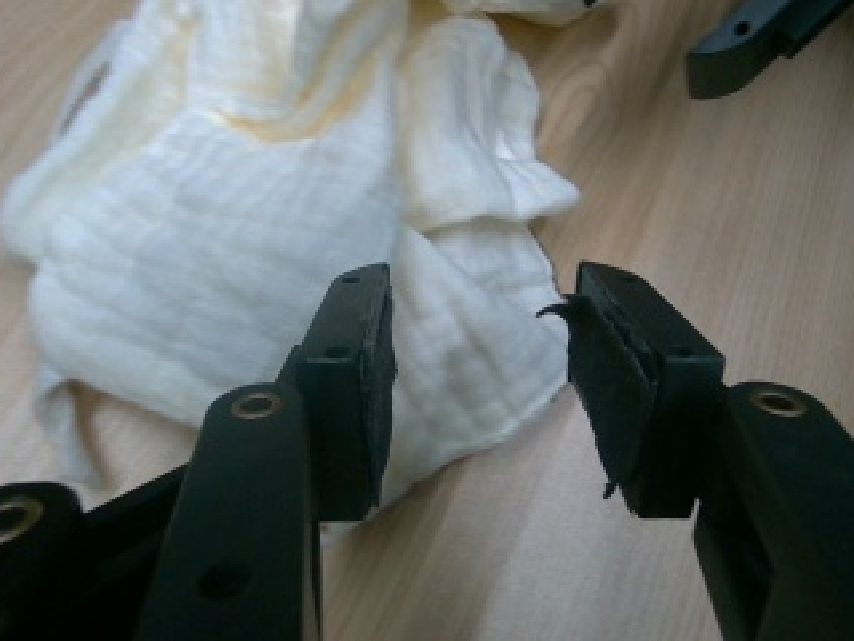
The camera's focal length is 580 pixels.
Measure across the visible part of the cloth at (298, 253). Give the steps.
Real size: about 13.3 cm
Endpoints: (9, 253), (543, 253)
Size in pixels = 543 - 9 = 534 px
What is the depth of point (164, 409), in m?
0.13
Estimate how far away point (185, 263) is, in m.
0.13
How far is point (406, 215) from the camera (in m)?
0.15
